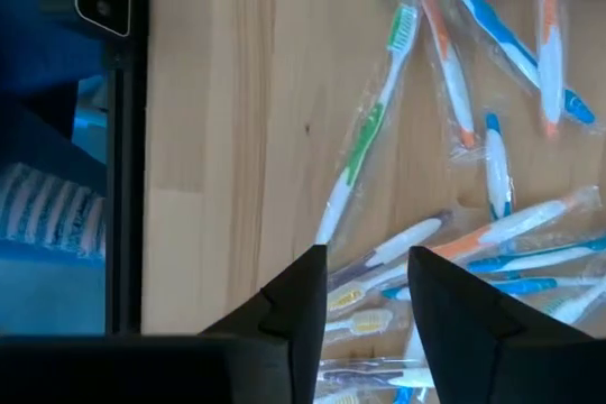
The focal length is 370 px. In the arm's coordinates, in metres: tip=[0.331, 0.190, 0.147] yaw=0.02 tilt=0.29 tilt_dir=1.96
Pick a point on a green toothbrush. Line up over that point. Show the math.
Green toothbrush: at (364, 135)
Spot straight below the gripper: (376, 205)
Offset right in the image ≈ -0.008 m
Offset up in the image ≈ 0.050 m
Image right, in the arm's axes = (cos(yaw), sin(yaw)) = (cos(0.02), sin(0.02)) = (1.000, 0.020)
Image up, in the arm's axes = (-sin(yaw), cos(yaw)) = (-0.020, 1.000)
Move = offset right × image right + offset up × image up = -0.008 × (1.000, 0.020) + 0.050 × (-0.020, 1.000) = (-0.009, 0.050) m
Goal = tip + move = (0.331, 0.190) + (-0.009, 0.050) = (0.322, 0.240) m
Length of the move = √((-0.009)² + 0.050²) = 0.051 m
Lined up before moving (within 0.02 m)? 0.051 ≥ 0.02, so no
